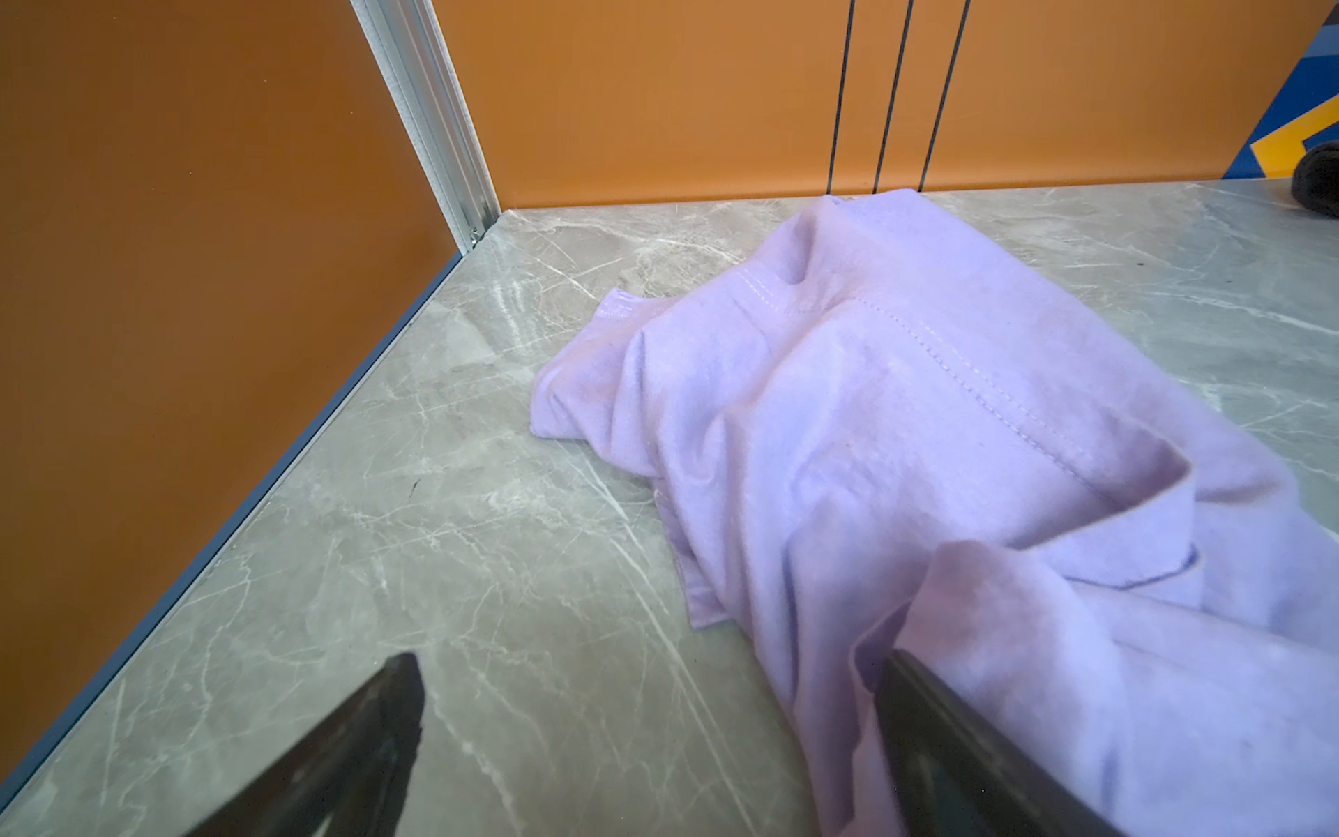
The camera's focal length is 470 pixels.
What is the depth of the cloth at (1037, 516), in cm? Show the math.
True size ~ 17.0 cm
Edges: (780, 703), (1198, 400)
Size in pixels = sqrt((1198 - 780)**2 + (703 - 400)**2) = 516 px
Distance = focal length * true size / size in pixels = 470 * 17.0 / 516 = 15.5 cm
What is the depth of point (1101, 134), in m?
0.345
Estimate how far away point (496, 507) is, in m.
0.215
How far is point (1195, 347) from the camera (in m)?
0.222
